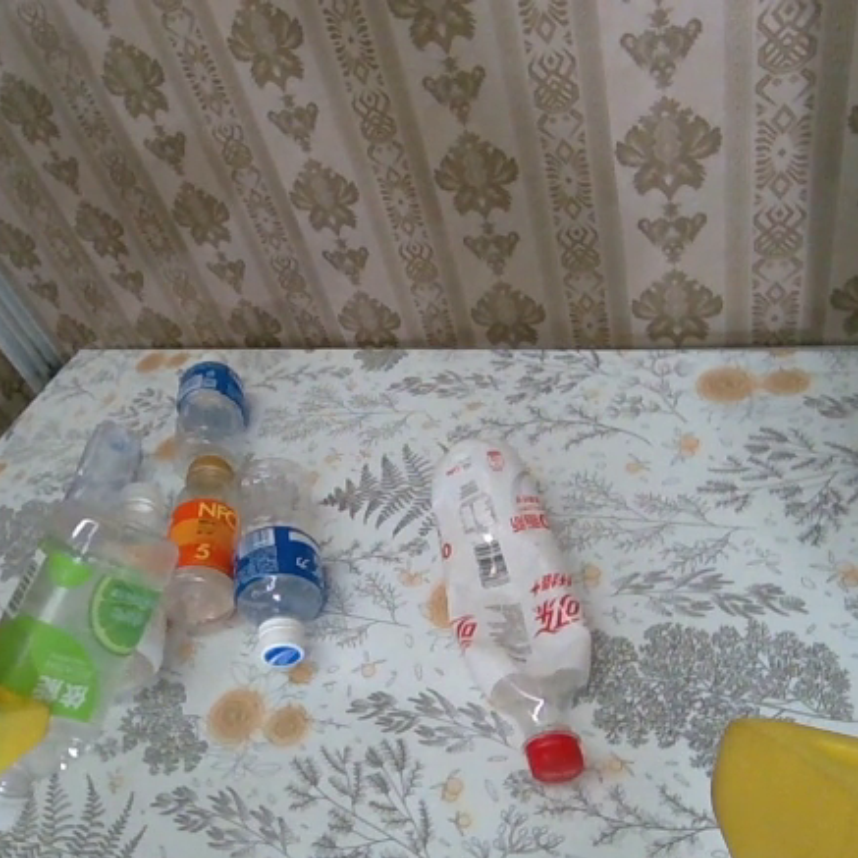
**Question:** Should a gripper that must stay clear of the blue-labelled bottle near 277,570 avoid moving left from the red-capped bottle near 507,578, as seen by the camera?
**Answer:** Yes

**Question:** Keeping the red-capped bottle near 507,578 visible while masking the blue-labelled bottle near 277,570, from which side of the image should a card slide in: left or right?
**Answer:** Left

